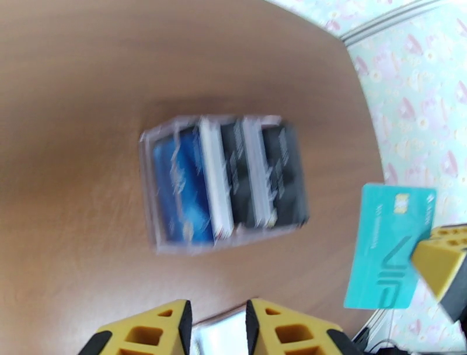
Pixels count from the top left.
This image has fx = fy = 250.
Along the direction of approach, how far does the teal card lie ahead of the tips, in cm?
Answer:
About 2.8 cm
What is the forward (approach-axis) distance from the jaw tips to the rack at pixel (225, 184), in cm?
Answer:
About 10.4 cm
How far is the teal card laterally from where the fingertips are, in cm?
Answer:
Right by 9.6 cm
